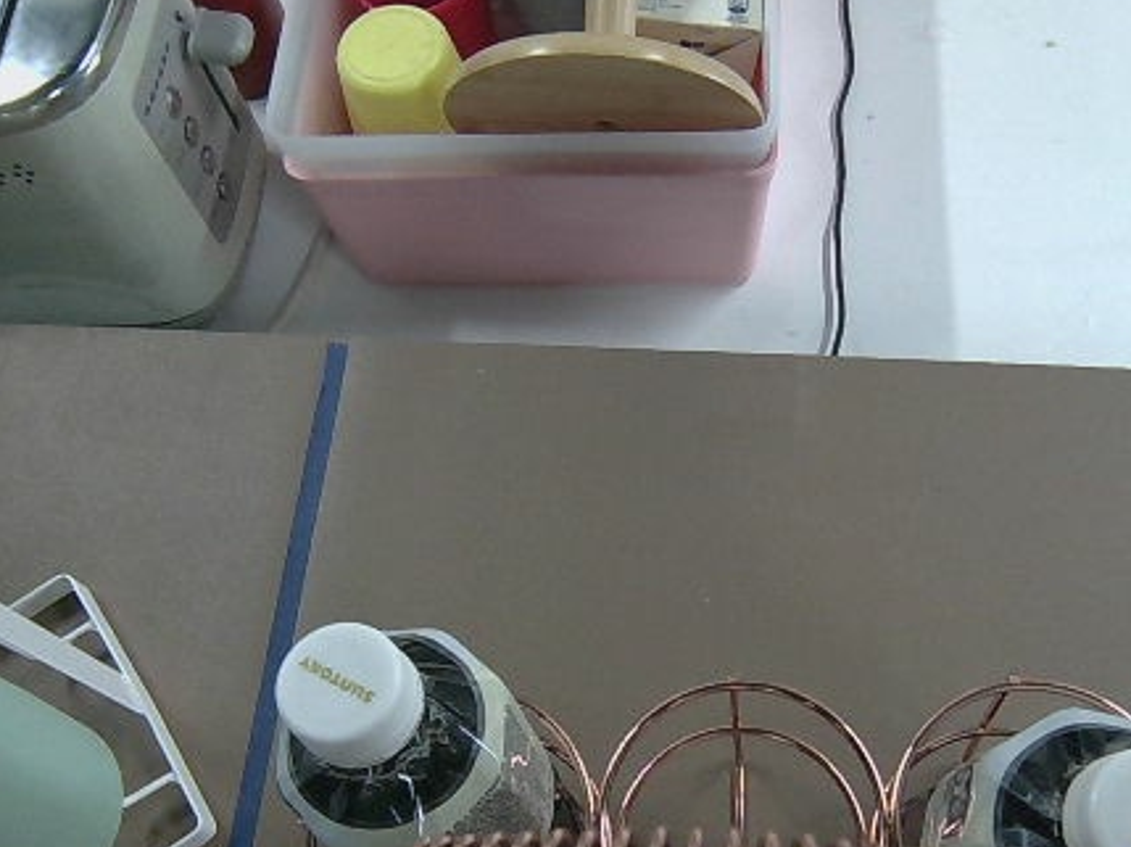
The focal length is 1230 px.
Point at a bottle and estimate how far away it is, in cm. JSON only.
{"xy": [407, 745], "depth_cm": 28.9}
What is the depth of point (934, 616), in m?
0.500
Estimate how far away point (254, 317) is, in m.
0.672
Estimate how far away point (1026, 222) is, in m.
0.680
